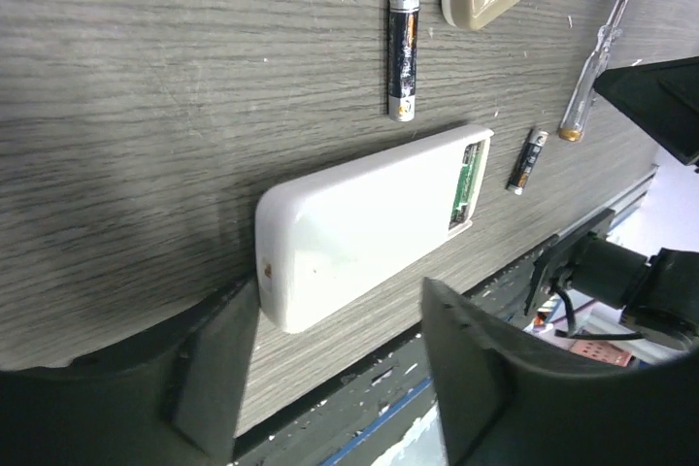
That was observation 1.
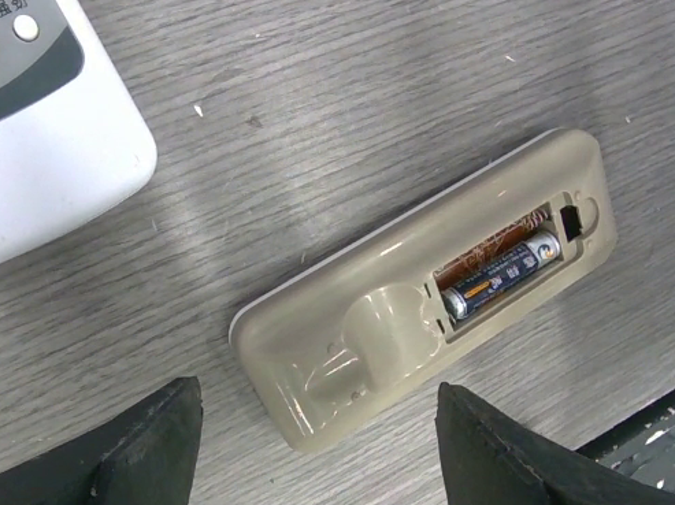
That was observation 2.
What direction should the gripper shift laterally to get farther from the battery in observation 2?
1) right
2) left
2) left
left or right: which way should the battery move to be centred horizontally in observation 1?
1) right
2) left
2) left
